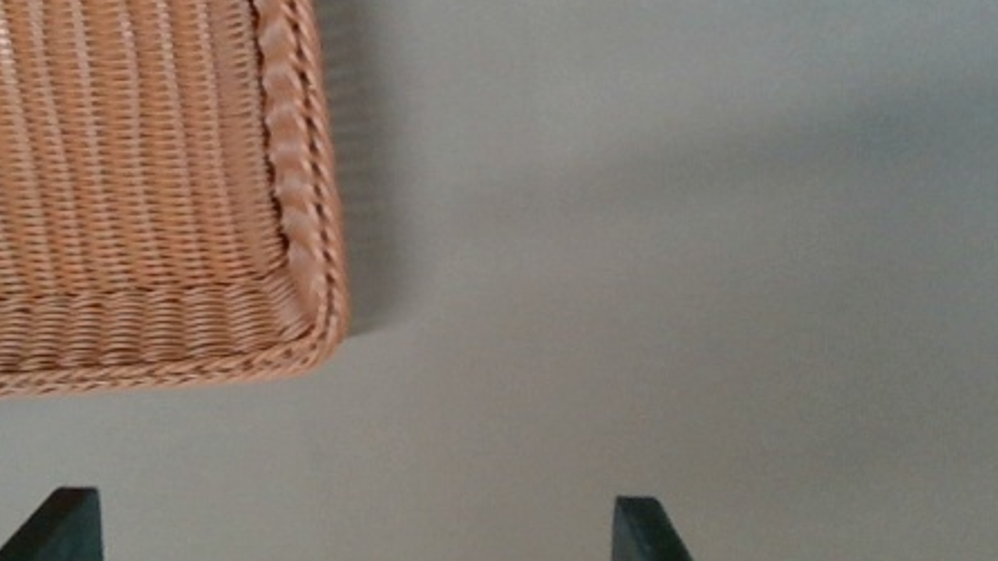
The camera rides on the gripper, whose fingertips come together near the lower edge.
### how much do we translate the arm in the plane normal to the approach direction to target the basket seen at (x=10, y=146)
A rough figure will do. Reply in plain English.
21 cm left and 7 cm up.

### How far does the hand have to reach forward to get level with the basket? A rough figure will do. Reply in plain English.
The basket is 32 cm ahead.

